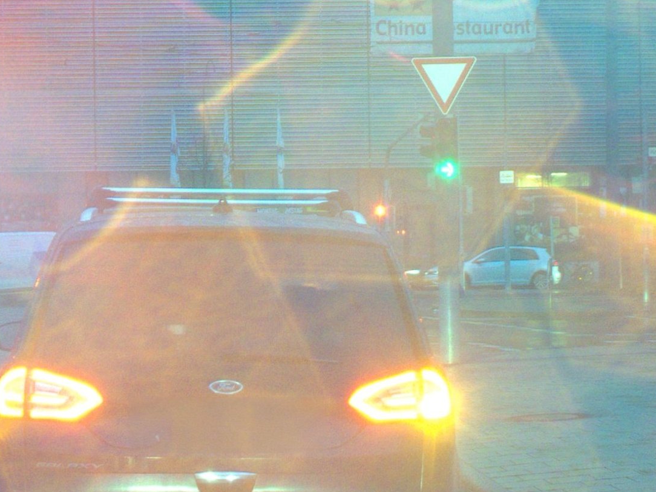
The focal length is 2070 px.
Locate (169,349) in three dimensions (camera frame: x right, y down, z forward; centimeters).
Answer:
(-56, 36, 734)

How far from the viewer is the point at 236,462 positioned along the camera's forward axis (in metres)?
7.15

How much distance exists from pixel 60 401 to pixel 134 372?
0.28 m

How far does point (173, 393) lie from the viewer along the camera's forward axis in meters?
7.12

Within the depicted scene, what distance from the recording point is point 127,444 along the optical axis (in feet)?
23.5

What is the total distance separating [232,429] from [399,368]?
0.61 metres

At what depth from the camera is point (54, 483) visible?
7.11 meters

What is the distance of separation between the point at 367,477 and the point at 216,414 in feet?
1.86

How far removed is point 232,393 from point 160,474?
37 centimetres

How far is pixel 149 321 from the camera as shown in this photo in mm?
7133

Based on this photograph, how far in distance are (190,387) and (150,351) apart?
19cm

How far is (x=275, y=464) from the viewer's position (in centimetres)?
712

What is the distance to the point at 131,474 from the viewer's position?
714 centimetres

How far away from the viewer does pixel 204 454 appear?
7089 millimetres

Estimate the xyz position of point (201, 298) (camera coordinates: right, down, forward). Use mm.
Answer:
(-440, 178, 7180)

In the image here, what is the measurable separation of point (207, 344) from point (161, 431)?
34 cm

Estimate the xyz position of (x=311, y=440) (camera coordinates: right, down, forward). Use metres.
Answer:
(-0.06, 0.66, 7.11)

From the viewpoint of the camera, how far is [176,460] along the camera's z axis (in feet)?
23.2
